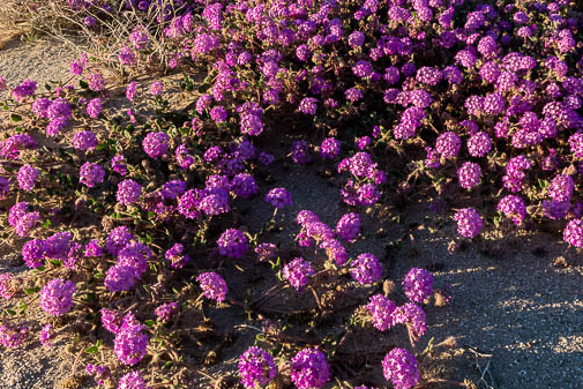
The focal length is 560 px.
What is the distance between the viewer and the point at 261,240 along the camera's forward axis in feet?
12.3

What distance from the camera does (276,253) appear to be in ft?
11.3

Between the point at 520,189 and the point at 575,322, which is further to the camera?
the point at 520,189

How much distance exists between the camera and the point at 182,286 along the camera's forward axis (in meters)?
3.32

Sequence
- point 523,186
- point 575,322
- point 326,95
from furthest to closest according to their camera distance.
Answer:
point 326,95, point 523,186, point 575,322

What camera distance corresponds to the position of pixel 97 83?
5057mm

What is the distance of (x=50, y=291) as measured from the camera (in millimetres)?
3111

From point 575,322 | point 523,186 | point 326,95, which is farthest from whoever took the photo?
point 326,95

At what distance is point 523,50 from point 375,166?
5.84 feet

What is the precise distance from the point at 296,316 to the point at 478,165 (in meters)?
1.51

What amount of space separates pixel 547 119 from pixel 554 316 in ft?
4.47

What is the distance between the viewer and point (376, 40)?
14.9 ft

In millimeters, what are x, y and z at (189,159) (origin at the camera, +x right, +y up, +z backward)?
(-642, 236, -3883)

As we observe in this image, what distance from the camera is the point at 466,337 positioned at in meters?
2.92

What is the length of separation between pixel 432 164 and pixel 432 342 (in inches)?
50.4

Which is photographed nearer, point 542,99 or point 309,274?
point 309,274

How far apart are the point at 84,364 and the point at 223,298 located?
764 mm

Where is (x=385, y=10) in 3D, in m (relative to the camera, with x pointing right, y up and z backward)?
(0.88, 1.70, -5.00)

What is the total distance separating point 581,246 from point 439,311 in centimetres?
91

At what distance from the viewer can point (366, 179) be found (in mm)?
3782

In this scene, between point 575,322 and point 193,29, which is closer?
point 575,322

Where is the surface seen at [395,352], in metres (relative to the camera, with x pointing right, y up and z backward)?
(0.47, -0.69, -2.42)

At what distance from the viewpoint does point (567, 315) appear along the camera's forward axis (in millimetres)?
2924
